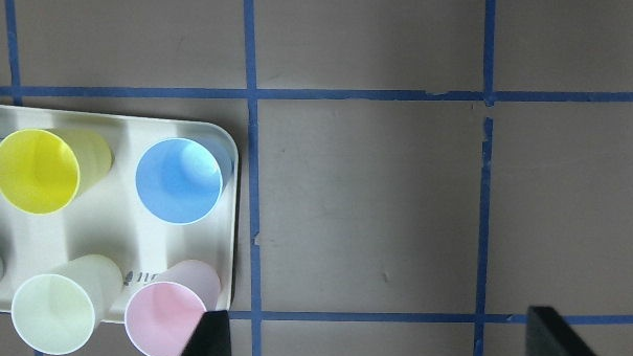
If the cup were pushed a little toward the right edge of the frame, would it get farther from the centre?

no

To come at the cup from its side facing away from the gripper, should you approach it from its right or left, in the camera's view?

left

